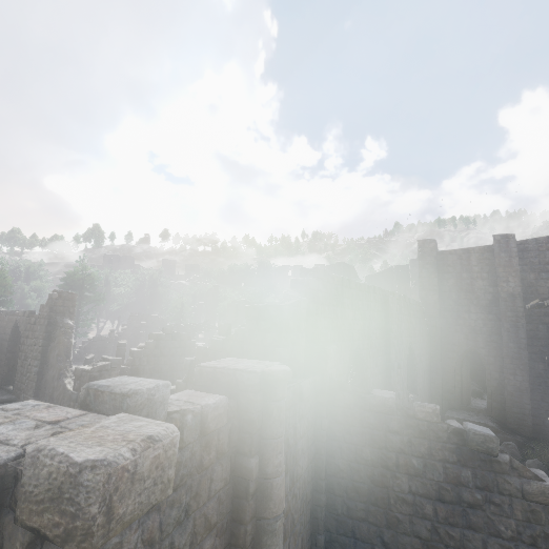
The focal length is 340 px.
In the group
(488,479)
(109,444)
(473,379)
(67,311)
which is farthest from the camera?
(473,379)

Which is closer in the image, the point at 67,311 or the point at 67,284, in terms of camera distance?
the point at 67,311

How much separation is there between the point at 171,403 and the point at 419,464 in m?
7.75

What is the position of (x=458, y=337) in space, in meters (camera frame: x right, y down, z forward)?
(13.09, 4.46, 24.42)

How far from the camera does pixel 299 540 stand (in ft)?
28.8

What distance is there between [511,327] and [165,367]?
2179 cm

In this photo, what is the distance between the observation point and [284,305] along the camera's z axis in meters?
9.20

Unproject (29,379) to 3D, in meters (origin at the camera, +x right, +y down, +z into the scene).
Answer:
(-13.02, 5.57, 18.08)

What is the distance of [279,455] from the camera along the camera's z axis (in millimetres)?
6106

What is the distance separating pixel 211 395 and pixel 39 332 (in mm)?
17571

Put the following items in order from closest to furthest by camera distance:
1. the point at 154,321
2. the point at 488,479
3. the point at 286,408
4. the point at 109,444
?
1. the point at 109,444
2. the point at 286,408
3. the point at 488,479
4. the point at 154,321

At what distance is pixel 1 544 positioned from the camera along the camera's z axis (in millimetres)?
2167

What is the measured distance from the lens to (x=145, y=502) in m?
2.33

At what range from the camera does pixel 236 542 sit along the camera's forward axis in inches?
220

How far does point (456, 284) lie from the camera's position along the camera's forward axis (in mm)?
24859

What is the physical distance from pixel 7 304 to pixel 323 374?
34.1 m

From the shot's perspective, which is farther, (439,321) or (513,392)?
(439,321)

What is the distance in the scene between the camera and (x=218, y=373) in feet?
20.4

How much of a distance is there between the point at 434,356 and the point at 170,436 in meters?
25.6

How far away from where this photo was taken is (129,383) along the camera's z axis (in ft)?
12.9

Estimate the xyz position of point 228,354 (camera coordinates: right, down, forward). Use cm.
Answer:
(-142, 248, 1049)

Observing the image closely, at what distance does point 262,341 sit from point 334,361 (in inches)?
127

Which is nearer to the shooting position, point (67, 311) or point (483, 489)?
point (483, 489)
